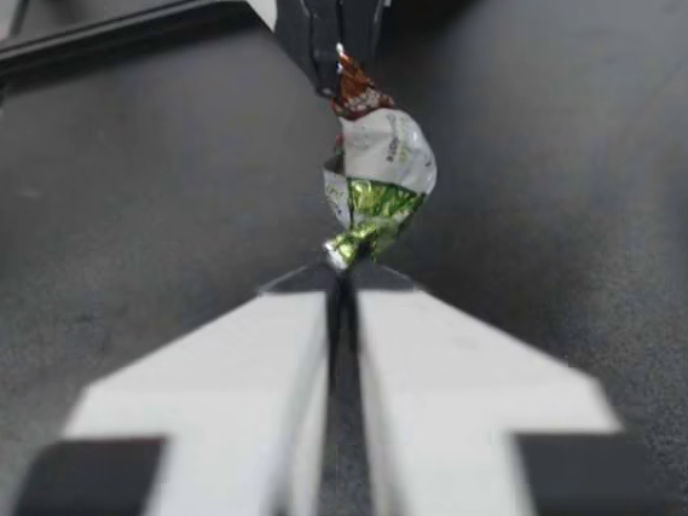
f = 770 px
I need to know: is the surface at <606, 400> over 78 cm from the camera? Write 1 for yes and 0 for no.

0

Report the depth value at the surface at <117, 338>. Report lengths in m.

0.445 m

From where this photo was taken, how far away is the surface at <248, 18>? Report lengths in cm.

61.1 cm

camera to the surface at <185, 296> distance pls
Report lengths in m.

0.453 m

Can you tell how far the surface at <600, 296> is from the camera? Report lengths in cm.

39.1 cm

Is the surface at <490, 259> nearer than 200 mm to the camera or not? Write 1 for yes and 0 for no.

0

